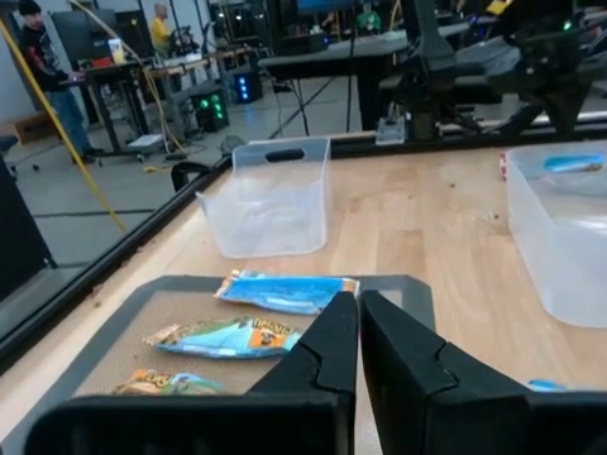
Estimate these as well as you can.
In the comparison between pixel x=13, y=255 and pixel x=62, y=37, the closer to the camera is pixel x=13, y=255.
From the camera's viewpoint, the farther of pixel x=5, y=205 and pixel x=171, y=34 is pixel x=171, y=34.
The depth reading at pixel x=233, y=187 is 0.61 m.
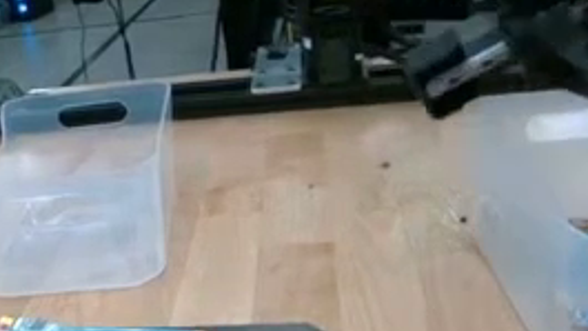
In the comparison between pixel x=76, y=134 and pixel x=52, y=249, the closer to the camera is pixel x=52, y=249.
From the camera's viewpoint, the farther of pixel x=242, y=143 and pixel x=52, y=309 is pixel x=242, y=143.
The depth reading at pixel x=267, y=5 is 1.06 m.
